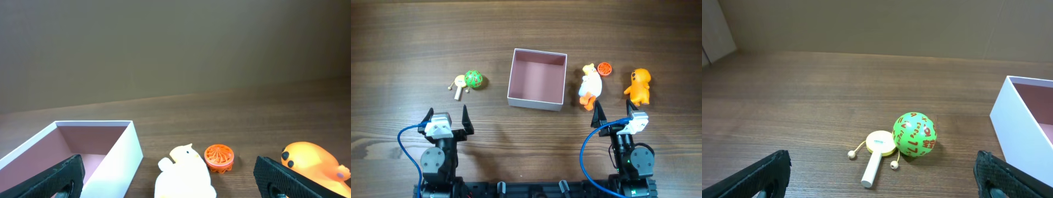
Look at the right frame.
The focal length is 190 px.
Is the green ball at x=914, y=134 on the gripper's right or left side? Right
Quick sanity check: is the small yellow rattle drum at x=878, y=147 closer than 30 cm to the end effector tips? Yes
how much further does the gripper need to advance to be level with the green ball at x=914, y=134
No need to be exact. 14 cm
